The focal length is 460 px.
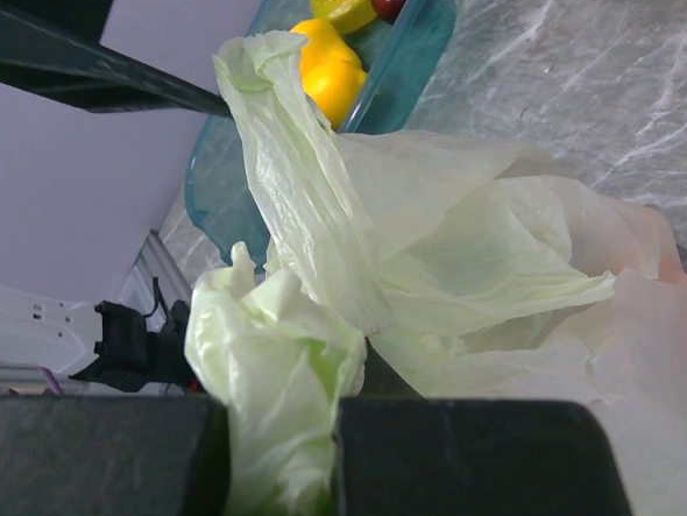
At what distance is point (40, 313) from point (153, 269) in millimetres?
315

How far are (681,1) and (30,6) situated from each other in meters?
0.377

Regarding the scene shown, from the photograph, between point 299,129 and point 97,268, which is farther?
point 97,268

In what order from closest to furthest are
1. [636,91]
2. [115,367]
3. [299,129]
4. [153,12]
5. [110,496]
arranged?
[110,496] < [299,129] < [636,91] < [115,367] < [153,12]

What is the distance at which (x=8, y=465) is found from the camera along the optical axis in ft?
0.103

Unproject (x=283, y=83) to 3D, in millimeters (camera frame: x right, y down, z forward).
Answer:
(-17, -51, 133)

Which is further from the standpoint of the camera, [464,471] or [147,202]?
[147,202]

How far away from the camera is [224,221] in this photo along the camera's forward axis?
1.779ft

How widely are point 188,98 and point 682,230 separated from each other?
287 mm

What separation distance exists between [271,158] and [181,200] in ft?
2.214

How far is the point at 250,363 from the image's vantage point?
0.076m

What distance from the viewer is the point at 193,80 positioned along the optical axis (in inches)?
27.96

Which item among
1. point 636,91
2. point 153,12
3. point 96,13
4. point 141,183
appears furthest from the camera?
point 141,183

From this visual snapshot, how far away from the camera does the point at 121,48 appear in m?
0.642

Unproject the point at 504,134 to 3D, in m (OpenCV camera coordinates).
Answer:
(0.132, -0.101, 0.372)

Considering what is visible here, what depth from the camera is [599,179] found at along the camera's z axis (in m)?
0.313

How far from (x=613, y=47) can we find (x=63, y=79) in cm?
35.0

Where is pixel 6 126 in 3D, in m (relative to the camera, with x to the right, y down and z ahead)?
(-0.452, -0.176, 0.617)

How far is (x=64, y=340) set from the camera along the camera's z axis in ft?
1.483

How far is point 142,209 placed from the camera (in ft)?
2.524

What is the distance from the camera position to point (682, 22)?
298mm

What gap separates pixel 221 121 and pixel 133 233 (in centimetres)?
32.8

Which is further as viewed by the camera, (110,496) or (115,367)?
(115,367)
